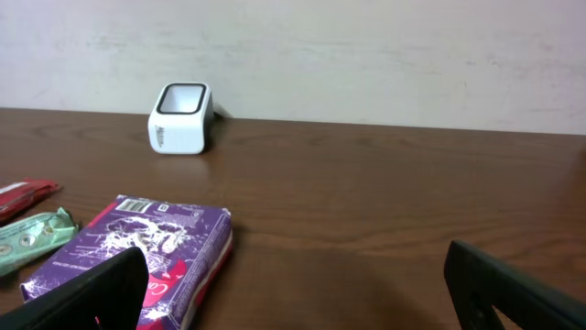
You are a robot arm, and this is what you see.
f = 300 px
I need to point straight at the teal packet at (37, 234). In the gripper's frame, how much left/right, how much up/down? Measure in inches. You'd move 9.8 inches left and 4.4 inches down.
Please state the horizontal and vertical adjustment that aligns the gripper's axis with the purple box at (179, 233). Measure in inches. Move the gripper 3.7 inches left and 3.5 inches down.
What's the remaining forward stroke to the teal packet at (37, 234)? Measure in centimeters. That'd be 16.2 centimeters.
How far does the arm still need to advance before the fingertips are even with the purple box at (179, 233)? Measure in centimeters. 13.3 centimeters along the approach axis.
